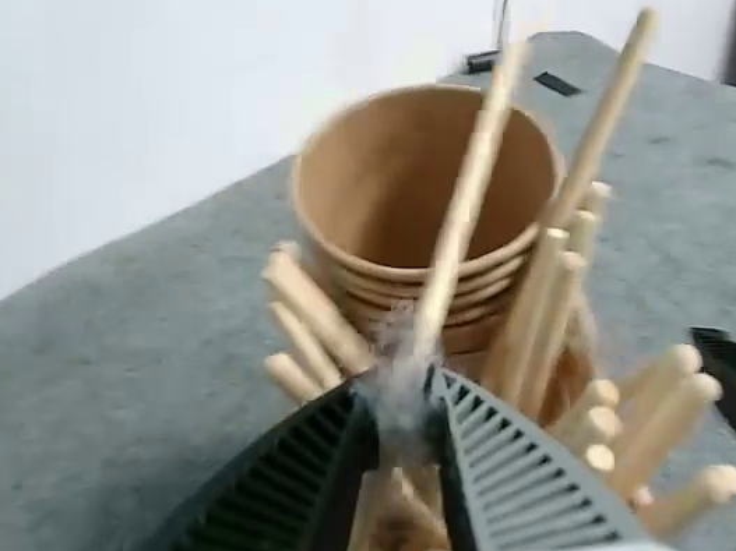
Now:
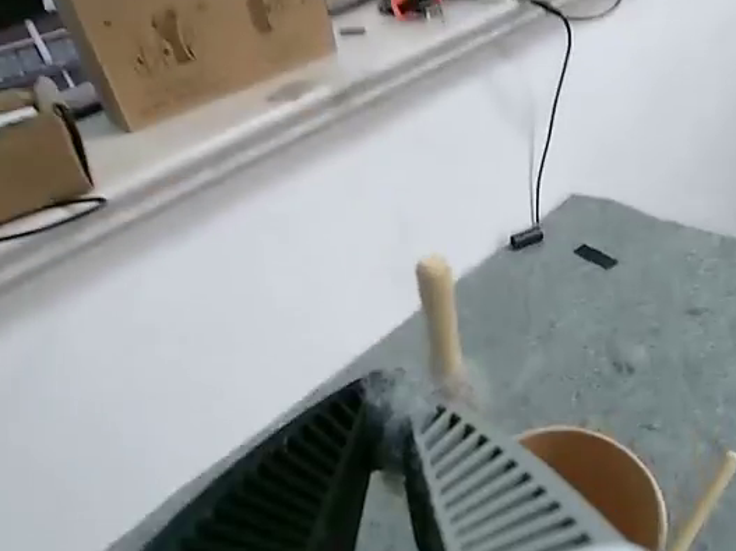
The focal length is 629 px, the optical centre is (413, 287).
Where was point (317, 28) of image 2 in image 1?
out of view
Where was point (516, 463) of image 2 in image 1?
on the gripper
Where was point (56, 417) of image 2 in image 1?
out of view
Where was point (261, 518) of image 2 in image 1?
on the gripper
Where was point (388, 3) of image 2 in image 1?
out of view
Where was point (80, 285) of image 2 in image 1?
out of view
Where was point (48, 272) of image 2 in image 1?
out of view
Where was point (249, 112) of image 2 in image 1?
out of view
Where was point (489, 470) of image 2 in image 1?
on the gripper
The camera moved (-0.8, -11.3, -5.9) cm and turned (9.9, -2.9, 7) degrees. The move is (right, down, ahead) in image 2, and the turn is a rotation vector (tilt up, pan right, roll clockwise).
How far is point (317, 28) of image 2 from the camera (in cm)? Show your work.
Match in image 1: out of view, so can't triangulate
Depth ≈ 50.2 cm
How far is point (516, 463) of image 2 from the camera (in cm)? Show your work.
Match in image 1: it moves with the camera, so can't triangulate
Depth ≈ 10.0 cm
